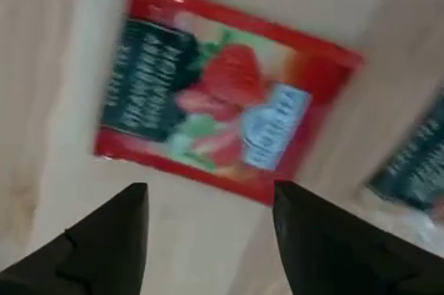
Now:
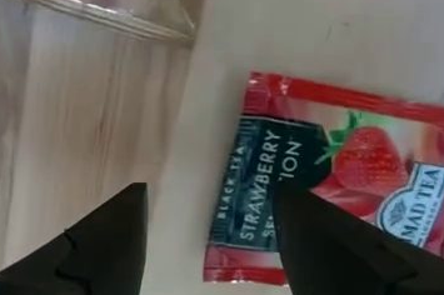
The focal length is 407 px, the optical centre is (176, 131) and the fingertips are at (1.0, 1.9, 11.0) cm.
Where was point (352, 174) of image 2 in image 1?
[219, 84]
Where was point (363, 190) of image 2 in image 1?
[228, 100]
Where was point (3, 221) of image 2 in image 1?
out of view
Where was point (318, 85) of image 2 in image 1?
[198, 0]
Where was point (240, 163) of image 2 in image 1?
[127, 60]
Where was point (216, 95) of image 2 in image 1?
out of view
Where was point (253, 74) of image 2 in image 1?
out of view
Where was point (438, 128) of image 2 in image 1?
[300, 54]
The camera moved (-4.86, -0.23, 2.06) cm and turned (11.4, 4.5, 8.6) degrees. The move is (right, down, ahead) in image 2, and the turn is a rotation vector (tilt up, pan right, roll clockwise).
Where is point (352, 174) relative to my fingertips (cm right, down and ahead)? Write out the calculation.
In image 1: (219, 84)
Lens distortion: small
Corrected for the turn = (219, 84) rotated by (-11.4, -4.5, -8.6) degrees = (185, 162)
Disparity in x = 185 − 352 = -167 px
Pixels from centre = 185 − 176 = 9 px
Depth = (focal length × move right − pixels from centre × move ahead) ÷ disparity = (407 × (-4.86) − 9 × 2.06) ÷ (-167) = (-1978.02 − 18.54) ÷ (-167) = -1996.56 ÷ (-167) = 12.0 cm
Right of the camera = (x − centre x) × depth ÷ focal length = (352 − 176) × 12.0 ÷ 407 = 5.2 cm
Down from the camera = (y − centre y) × depth ÷ focal length = (174 − 131) × 12.0 ÷ 407 = 1.3 cm
Offset = (right, down, depth) − fingertips = (5.2, 1.3, 12.0) − (1.0, 1.9, 11.0) = (4.2, -0.6, 1.0) cm
Would the fingertips close on that exact spot? maybe
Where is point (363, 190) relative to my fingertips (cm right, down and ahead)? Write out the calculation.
In image 1: (228, 100)
Lens distortion: small
Corrected for the turn = (228, 100) rotated by (-11.4, -4.5, -8.6) degrees = (197, 176)
Disparity in x = 197 − 363 = -166 px
Pixels from centre = 197 − 176 = 21 px
Depth = (focal length × move right − pixels from centre × move ahead) ÷ disparity = (407 × (-4.86) − 21 × 2.06) ÷ (-166) = (-1978.02 − 43.26) ÷ (-166) = -2021.28 ÷ (-166) = 12.2 cm
Right of the camera = (x − centre x) × depth ÷ focal length = (363 − 176) × 12.2 ÷ 407 = 5.6 cm
Down from the camera = (y − centre y) × depth ÷ focal length = (190 − 131) × 12.2 ÷ 407 = 1.8 cm
Offset = (right, down, depth) − fingertips = (5.6, 1.8, 12.2) − (1.0, 1.9, 11.0) = (4.6, -0.1, 1.2) cm
Would the fingertips close on that exact spot? maybe
